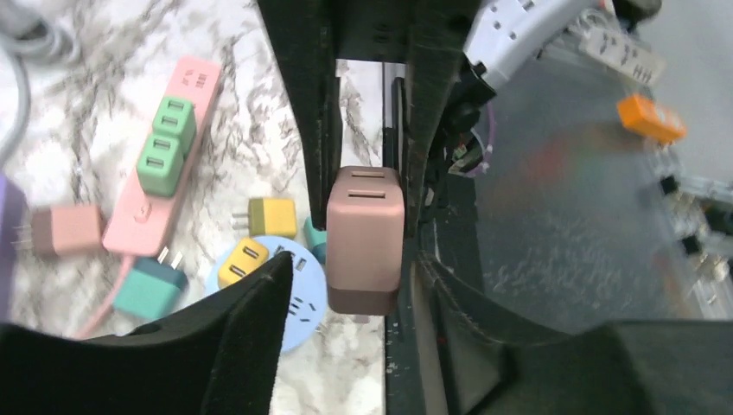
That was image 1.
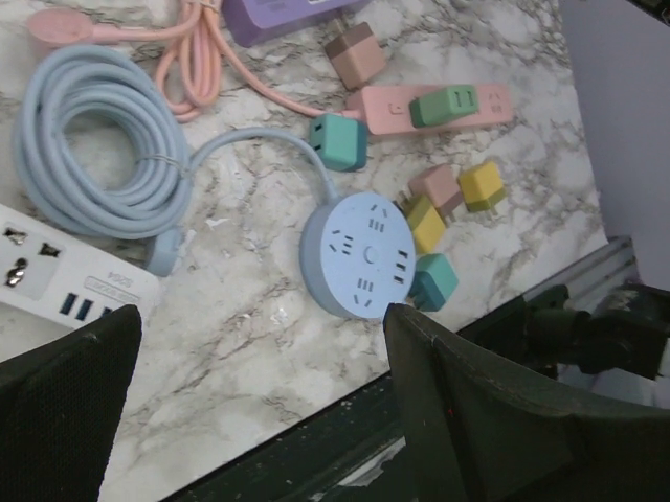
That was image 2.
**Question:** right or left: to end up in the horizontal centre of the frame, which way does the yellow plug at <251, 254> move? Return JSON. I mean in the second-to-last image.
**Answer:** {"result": "right"}

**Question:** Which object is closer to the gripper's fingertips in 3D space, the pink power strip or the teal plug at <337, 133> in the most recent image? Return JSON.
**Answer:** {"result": "teal plug"}

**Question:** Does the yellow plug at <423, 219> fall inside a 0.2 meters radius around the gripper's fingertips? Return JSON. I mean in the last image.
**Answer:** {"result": false}

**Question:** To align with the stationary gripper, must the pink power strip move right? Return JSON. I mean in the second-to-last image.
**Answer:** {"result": true}

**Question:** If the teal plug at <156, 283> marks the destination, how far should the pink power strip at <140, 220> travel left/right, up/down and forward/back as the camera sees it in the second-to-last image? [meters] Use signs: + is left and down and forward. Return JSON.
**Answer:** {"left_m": -0.022, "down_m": 0.052, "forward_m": -0.014}

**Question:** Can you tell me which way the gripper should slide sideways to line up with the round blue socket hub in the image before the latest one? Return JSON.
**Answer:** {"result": "left"}

